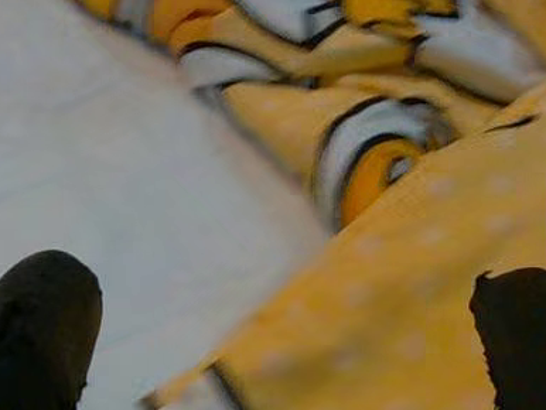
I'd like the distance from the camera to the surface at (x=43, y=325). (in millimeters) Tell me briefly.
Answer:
The surface at (x=43, y=325) is at a depth of 77 millimeters.
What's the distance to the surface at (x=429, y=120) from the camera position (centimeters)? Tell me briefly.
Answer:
In camera coordinates, the surface at (x=429, y=120) has a depth of 33.9 centimeters.
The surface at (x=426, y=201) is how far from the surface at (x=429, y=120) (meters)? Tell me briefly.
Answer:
The distance from the surface at (x=429, y=120) to the surface at (x=426, y=201) is 0.100 meters.
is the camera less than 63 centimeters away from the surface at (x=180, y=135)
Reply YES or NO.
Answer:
YES
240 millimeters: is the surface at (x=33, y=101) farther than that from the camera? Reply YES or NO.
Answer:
YES
